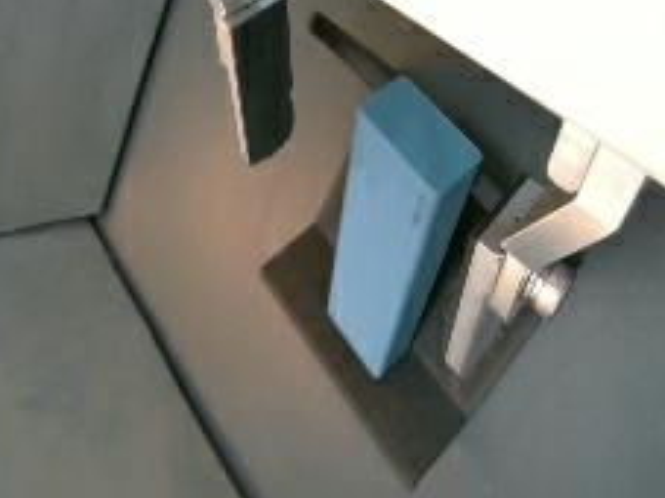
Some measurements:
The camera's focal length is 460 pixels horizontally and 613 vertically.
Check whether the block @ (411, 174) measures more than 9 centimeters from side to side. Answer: no
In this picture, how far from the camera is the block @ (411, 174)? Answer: The depth is 15.3 centimeters.
